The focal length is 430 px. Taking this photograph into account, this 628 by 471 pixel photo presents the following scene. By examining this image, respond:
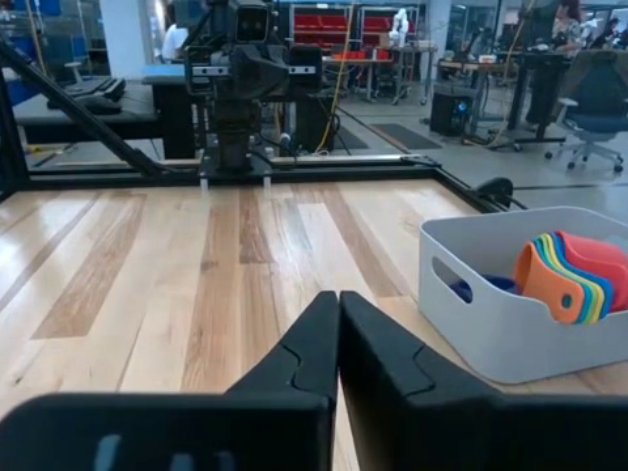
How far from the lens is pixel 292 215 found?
2.045 ft

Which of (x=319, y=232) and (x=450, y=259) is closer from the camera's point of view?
(x=450, y=259)

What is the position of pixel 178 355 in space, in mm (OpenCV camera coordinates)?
(-110, 97, 337)

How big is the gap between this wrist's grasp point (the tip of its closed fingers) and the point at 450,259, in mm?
245

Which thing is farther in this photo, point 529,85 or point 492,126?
point 492,126

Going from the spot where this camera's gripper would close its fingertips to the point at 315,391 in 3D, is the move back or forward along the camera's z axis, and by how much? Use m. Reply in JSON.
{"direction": "back", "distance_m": 0.051}

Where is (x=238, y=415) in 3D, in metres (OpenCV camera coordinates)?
(-0.006, 0.014, 0.034)

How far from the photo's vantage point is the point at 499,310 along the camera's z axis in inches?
11.74

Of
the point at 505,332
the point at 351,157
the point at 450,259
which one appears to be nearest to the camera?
the point at 505,332

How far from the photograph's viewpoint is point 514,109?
4.305 metres

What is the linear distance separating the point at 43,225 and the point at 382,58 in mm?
4779

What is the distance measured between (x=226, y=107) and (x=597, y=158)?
4.654 meters

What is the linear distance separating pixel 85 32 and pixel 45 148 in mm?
3949

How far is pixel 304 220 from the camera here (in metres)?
0.603

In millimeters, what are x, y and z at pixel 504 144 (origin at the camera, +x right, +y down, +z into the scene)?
(1937, -928, 4393)

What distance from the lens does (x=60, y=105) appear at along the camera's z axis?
2.122 feet

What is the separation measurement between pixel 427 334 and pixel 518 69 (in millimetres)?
4607

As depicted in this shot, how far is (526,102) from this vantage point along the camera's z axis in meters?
4.448

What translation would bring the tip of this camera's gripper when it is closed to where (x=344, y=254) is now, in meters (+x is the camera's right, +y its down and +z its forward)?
(0.030, 0.004, 0.403)

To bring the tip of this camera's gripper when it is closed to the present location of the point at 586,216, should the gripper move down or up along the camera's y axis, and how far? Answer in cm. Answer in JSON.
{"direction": "up", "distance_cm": 3.8}

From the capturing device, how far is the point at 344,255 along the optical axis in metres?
0.508

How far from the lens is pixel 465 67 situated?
4.459 meters

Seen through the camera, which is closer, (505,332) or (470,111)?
(505,332)

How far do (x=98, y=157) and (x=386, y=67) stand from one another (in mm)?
4569

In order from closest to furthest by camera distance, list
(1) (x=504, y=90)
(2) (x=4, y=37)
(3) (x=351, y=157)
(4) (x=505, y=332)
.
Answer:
(4) (x=505, y=332)
(2) (x=4, y=37)
(3) (x=351, y=157)
(1) (x=504, y=90)

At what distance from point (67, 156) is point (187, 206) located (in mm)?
430

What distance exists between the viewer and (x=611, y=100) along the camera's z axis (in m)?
3.695
